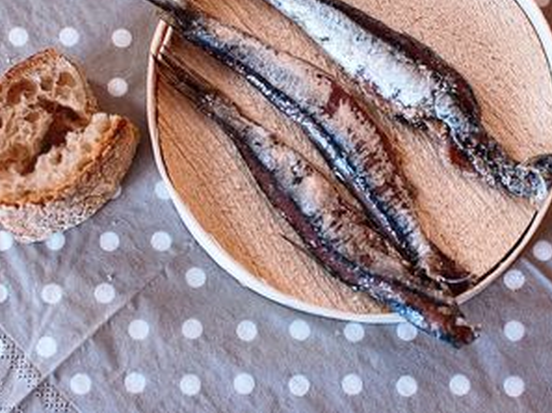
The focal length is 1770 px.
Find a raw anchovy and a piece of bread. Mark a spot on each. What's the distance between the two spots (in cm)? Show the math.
Raw anchovy: at (381, 64), depth ≈ 62.7 cm
Piece of bread: at (43, 147), depth ≈ 63.2 cm
Offset in the image plane ≈ 12.4 cm
Depth offset = 63.2 - 62.7 = 0.5 cm
Straight-line distance = √(offset in the image plane² + depth offset²) = √(12.4² + 0.5²) = 12.4 cm
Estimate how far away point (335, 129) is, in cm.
62.4
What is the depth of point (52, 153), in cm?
62.1
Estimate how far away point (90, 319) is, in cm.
63.3
